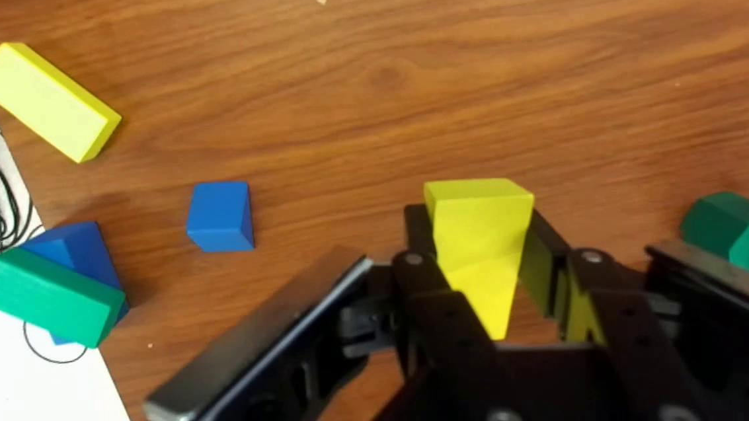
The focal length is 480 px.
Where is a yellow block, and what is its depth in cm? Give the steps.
Location: (22, 82)
Edge pixels: (28, 126), (66, 75)
Apparent size = √((66 − 28)² + (126 − 75)²) = 64 px
Real size ≈ 3.3 cm
Depth = focal length × real size ÷ apparent size = 480 × 3.3 ÷ 64 = 24.8 cm
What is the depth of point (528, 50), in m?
0.245
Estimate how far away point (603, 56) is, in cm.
24.4
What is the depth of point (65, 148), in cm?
25.4
